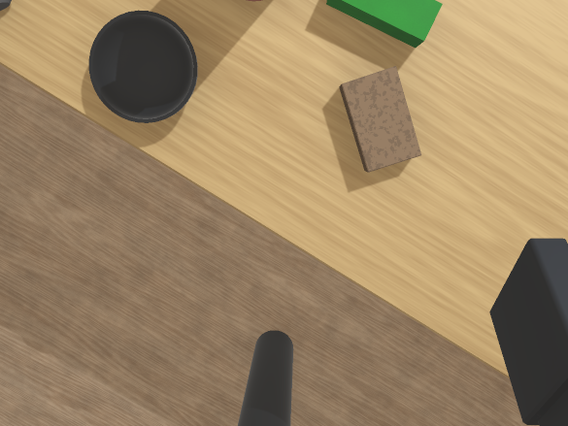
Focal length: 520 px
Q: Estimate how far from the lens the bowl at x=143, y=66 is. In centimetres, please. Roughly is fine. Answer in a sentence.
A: The distance between the lens and the bowl at x=143, y=66 is 43 cm.
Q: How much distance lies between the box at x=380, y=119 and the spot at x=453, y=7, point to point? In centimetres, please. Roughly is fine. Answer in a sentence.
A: Between the box at x=380, y=119 and the spot at x=453, y=7, the distance is 11 cm.
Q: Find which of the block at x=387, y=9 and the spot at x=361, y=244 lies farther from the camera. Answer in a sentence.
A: In terms of distance to the camera, between the block at x=387, y=9 and the spot at x=361, y=244 the larger belongs to the spot at x=361, y=244.
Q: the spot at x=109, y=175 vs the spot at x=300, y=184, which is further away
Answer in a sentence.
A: Of the spot at x=109, y=175 and the spot at x=300, y=184, the one farther from the camera is the spot at x=109, y=175.
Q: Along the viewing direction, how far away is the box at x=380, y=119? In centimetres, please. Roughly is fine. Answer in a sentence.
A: The camera sees the box at x=380, y=119 at a depth of 41 cm.
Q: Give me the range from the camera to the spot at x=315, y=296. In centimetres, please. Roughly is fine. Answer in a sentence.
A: Relative to the camera, the spot at x=315, y=296 sits at a depth of 119 cm.
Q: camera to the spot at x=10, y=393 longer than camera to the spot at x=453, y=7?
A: Yes
